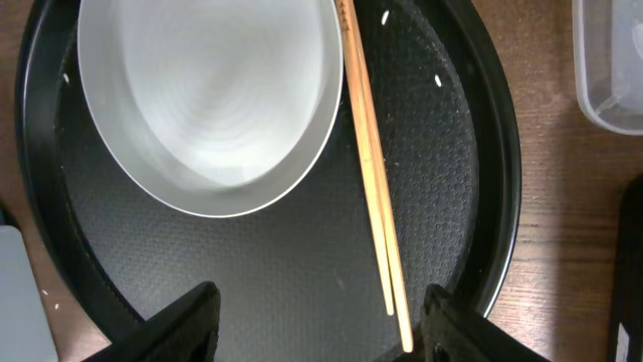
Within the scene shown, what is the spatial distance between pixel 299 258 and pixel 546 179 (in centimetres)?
15.2

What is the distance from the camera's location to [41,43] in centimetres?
24.0

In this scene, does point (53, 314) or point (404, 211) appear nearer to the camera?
point (404, 211)

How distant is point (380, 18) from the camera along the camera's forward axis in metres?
0.175

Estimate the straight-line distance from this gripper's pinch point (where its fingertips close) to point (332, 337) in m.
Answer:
0.152

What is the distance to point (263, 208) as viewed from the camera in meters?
0.224

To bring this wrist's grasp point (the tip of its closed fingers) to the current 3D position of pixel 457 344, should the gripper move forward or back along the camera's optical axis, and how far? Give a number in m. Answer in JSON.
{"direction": "back", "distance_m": 0.024}

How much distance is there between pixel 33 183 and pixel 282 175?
8.95 inches

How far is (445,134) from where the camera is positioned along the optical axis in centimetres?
17.7

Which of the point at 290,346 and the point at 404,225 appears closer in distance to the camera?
the point at 404,225

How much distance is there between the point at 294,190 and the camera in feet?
0.700

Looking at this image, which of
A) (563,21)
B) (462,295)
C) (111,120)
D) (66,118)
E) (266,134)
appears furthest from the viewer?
(66,118)

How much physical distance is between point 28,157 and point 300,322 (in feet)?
0.850

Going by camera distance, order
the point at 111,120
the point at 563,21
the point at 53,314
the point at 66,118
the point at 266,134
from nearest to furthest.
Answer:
the point at 563,21 → the point at 266,134 → the point at 111,120 → the point at 66,118 → the point at 53,314

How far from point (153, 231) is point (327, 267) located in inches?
5.79

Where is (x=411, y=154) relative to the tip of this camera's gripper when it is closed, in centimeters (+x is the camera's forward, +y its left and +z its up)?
(9.0, -5.3, 5.0)

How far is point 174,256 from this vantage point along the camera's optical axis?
0.853 feet

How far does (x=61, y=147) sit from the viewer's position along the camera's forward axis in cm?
27.6

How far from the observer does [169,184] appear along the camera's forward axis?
0.768 feet

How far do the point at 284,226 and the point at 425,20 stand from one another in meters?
0.148

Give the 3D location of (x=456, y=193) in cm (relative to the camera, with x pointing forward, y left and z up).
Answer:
(18.1, -7.7, -0.7)

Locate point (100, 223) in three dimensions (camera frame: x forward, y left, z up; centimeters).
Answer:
(28.0, 18.8, -3.8)

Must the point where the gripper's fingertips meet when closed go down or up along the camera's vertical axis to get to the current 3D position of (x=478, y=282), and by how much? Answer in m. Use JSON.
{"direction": "down", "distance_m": 0.020}

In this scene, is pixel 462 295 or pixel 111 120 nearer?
pixel 462 295

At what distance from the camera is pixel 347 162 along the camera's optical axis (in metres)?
0.198

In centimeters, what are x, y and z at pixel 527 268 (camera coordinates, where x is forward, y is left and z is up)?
(18.0, -11.7, -4.9)

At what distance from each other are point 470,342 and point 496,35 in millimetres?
157
